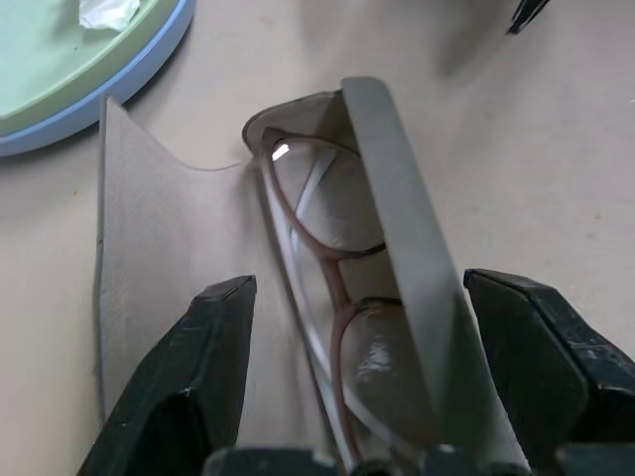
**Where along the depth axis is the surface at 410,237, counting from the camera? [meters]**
0.110

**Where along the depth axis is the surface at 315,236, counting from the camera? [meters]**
0.144

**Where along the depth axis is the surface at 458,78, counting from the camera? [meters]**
0.162

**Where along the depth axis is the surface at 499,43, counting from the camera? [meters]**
0.166

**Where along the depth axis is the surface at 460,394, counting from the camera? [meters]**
0.089

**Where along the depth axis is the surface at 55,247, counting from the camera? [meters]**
0.161

